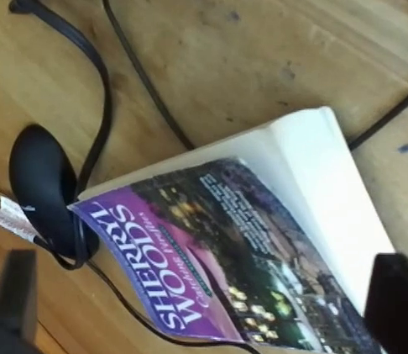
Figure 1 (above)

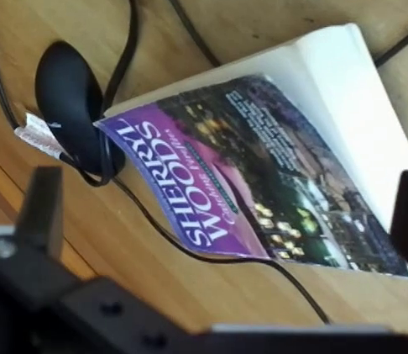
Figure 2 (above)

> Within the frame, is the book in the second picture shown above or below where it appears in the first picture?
above
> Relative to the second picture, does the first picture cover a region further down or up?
up
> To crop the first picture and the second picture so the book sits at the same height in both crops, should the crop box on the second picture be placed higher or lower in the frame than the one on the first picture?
higher
